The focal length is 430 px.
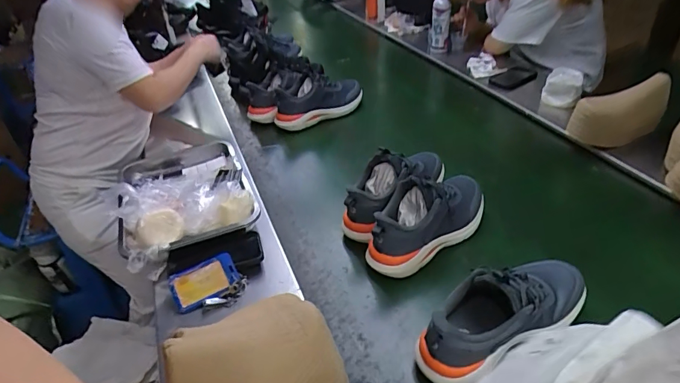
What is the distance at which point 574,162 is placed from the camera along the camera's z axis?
38.68 inches

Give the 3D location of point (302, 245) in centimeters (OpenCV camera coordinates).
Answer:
(-7.3, 10.8, 85.8)

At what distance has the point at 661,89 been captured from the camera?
35.81 inches

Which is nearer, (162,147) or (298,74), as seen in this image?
(162,147)

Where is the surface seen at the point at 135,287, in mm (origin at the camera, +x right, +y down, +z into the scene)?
(-546, 256, 1160)

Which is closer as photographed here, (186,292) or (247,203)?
(186,292)

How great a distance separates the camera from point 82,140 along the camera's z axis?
1.192m

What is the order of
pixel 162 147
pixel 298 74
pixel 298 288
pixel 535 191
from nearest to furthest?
1. pixel 298 288
2. pixel 535 191
3. pixel 162 147
4. pixel 298 74

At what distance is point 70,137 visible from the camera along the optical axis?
119.2 cm

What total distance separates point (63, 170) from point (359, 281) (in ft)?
2.954

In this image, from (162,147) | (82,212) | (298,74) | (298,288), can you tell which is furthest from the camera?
(298,74)

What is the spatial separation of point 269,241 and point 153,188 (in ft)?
1.092

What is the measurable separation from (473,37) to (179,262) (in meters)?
1.051

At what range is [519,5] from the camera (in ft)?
3.623

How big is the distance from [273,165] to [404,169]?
47.7cm

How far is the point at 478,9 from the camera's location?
4.079 feet

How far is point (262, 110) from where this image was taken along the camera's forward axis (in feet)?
4.247

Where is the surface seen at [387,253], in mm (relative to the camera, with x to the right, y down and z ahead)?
(83, 108, 751)

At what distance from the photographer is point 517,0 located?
109.1cm

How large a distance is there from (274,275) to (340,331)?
0.173 meters

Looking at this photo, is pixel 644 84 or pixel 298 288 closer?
pixel 298 288

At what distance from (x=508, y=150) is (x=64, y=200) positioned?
116.2cm

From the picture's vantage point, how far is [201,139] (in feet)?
4.066
